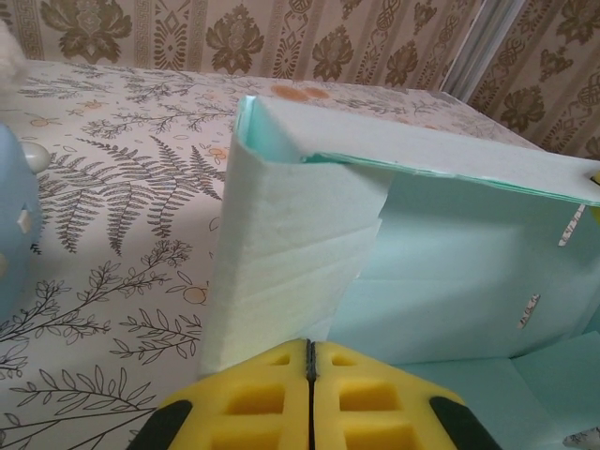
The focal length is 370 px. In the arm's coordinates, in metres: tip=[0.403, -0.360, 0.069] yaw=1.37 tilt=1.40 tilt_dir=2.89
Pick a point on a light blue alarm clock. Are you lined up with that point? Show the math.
Light blue alarm clock: at (23, 159)
Spot straight below the gripper: (310, 359)
Error right in the picture ≈ -0.106 m
Error up in the picture ≈ 0.064 m
Picture right, in the arm's axes = (cos(yaw), sin(yaw)) = (cos(1.37), sin(1.37)) = (0.199, 0.980)
Picture up, in the arm's axes = (-sin(yaw), cos(yaw)) = (-0.980, 0.199)
Move = error right × picture right + error up × picture up = -0.106 × (0.199, 0.980) + 0.064 × (-0.980, 0.199) = (-0.084, -0.091) m
New position = tip + move = (0.403, -0.360) + (-0.084, -0.091) = (0.319, -0.451) m
Length of the move = √((-0.084)² + (-0.091)²) = 0.124 m
Lined up (within 0.02 m)? 0.124 ≥ 0.02, so no
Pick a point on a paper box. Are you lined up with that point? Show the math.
Paper box: at (400, 243)
Spot straight below the gripper: (310, 359)
Error right in the picture ≈ 0.030 m
Error up in the picture ≈ 0.043 m
Picture right, in the arm's axes = (cos(yaw), sin(yaw)) = (cos(1.37), sin(1.37)) = (0.199, 0.980)
Picture up, in the arm's axes = (-sin(yaw), cos(yaw)) = (-0.980, 0.199)
Move = error right × picture right + error up × picture up = 0.030 × (0.199, 0.980) + 0.043 × (-0.980, 0.199) = (-0.036, 0.038) m
New position = tip + move = (0.403, -0.360) + (-0.036, 0.038) = (0.367, -0.322) m
Length of the move = √((-0.036)² + 0.038²) = 0.052 m
Lined up (within 0.02 m)? 0.052 ≥ 0.02, so no
